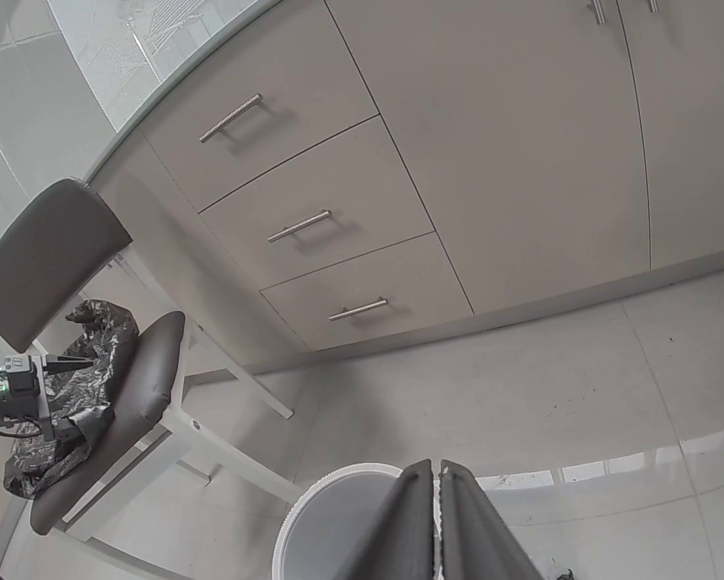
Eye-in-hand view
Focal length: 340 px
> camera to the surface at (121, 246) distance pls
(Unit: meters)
around 0.648 meters
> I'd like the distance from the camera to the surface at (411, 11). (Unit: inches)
around 14.8 inches
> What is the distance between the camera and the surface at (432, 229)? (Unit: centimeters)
around 59.0 centimeters
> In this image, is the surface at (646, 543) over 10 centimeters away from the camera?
yes
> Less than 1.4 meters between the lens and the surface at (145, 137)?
yes
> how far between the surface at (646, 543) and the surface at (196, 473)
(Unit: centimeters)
around 106.2 centimeters
